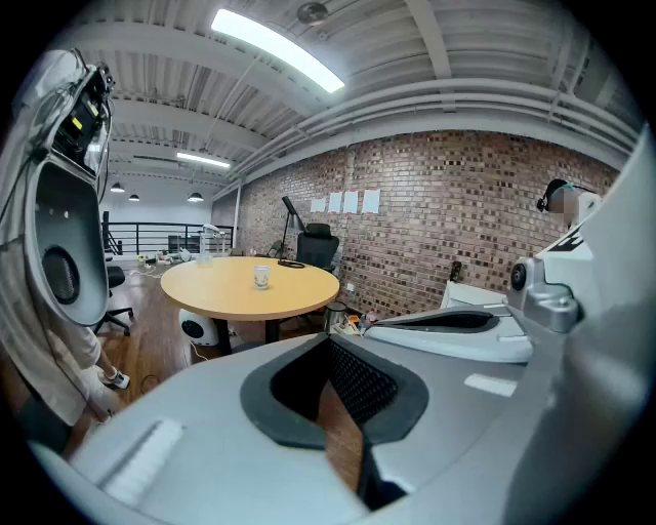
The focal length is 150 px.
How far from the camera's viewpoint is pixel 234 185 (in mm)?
4490

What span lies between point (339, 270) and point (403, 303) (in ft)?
3.069

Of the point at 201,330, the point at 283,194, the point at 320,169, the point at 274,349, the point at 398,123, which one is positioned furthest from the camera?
the point at 283,194

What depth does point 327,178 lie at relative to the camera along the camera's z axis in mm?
2239

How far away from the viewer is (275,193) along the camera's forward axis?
3.174 metres

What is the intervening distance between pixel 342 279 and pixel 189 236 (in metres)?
4.554

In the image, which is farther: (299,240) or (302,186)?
(302,186)

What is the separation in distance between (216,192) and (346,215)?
561.9 centimetres

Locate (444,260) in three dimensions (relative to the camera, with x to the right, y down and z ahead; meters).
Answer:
(1.180, 0.001, 1.351)

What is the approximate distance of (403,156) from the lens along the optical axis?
152.1 centimetres

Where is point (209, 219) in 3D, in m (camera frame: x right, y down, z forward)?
(-4.489, -1.560, 4.942)

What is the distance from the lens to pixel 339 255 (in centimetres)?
214.6

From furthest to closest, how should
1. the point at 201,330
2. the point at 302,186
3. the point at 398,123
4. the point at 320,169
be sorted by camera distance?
1. the point at 302,186
2. the point at 320,169
3. the point at 398,123
4. the point at 201,330

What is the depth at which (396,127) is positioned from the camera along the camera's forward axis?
1.515 m

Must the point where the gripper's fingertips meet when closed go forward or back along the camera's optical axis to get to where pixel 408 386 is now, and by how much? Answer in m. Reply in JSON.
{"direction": "back", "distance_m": 0.061}

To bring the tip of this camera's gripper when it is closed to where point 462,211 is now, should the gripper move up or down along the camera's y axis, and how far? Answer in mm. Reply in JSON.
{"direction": "up", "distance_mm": 542}

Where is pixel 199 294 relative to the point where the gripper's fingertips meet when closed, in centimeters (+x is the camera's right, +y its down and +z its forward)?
(-48.5, 7.3, 36.1)

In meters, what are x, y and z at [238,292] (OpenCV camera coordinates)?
(-0.358, 0.128, 0.562)

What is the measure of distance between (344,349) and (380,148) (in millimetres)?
2299

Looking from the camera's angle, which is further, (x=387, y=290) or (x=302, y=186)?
(x=302, y=186)

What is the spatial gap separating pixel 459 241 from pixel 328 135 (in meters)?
2.478

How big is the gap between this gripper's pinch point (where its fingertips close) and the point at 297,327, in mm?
1651

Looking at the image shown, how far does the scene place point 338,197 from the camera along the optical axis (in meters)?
2.114

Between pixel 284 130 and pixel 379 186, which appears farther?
pixel 284 130

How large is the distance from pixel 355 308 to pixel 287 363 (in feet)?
6.790

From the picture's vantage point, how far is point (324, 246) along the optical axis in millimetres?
1771

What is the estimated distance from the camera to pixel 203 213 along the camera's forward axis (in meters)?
4.672
